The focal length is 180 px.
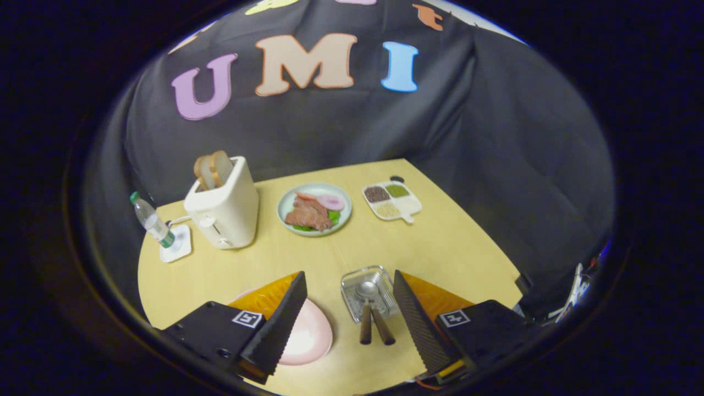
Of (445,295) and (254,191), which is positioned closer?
(445,295)

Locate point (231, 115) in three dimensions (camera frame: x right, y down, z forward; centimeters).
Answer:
(-43.4, -36.0, 43.8)

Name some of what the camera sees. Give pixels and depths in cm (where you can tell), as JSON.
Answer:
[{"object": "divided snack tray", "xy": [391, 200], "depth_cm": 52.6}, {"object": "pale wooden worktop", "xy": [440, 247], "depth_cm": 41.5}, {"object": "water bottle", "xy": [152, 220]}, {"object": "toaster", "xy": [223, 212], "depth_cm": 27.6}]

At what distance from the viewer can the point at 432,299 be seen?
89 mm

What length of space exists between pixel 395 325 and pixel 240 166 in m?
0.52

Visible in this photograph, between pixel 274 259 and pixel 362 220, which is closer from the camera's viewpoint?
pixel 274 259

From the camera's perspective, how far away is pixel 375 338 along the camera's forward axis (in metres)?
0.24

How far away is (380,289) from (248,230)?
12.54 inches

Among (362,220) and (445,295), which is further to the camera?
(362,220)

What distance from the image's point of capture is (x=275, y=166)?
2.128ft

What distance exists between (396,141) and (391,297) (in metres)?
0.67

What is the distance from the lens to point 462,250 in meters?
0.41

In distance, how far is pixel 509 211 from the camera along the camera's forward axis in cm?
59.1

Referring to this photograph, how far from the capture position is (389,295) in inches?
11.25

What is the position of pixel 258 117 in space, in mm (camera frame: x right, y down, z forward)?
(-339, -354, 492)

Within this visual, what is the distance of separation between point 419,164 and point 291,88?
70.1 centimetres

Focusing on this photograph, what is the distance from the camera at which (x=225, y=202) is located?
0.895ft

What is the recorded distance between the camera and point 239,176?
34.2cm
